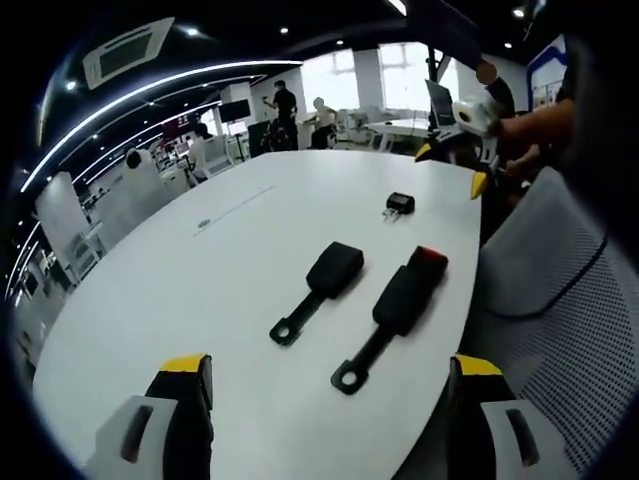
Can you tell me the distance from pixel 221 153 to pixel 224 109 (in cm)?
83.9

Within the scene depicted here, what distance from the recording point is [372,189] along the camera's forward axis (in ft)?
1.64

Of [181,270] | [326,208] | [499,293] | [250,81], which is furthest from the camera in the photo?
[250,81]

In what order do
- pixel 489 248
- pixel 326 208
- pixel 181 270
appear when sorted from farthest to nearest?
pixel 326 208, pixel 181 270, pixel 489 248

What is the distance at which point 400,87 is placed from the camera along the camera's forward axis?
3055 mm

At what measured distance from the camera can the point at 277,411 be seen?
0.524ft

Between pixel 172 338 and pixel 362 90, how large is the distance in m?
4.91

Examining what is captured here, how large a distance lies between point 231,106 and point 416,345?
3750mm

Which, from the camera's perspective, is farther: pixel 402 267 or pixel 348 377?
pixel 402 267

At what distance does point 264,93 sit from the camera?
15.148ft

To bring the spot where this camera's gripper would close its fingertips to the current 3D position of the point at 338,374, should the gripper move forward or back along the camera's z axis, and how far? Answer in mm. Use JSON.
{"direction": "forward", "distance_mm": 69}

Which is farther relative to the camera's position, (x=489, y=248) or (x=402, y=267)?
(x=489, y=248)

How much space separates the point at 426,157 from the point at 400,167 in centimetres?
31.0

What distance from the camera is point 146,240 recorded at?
0.50 metres

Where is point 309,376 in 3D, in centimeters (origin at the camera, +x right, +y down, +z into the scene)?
(-1.9, 12.4, 18.8)

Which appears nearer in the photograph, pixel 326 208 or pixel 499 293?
pixel 499 293

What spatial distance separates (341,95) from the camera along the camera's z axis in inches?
148.06

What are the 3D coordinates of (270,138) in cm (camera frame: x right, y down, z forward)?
(-78.0, -155.4, 247.5)

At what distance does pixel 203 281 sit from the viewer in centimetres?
31.7

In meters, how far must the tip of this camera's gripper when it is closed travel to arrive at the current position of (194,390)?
0.08

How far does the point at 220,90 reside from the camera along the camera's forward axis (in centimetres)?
416.7

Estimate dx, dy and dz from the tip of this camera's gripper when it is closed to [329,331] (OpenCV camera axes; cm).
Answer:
(-0.1, 2.9, 11.1)

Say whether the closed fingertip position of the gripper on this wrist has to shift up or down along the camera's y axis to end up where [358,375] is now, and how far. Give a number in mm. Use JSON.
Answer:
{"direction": "down", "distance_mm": 60}

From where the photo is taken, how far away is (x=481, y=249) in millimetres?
297

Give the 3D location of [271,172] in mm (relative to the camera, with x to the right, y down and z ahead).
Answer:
(-218, -312, 749)

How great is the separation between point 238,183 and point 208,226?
0.31 meters

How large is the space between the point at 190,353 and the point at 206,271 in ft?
0.54
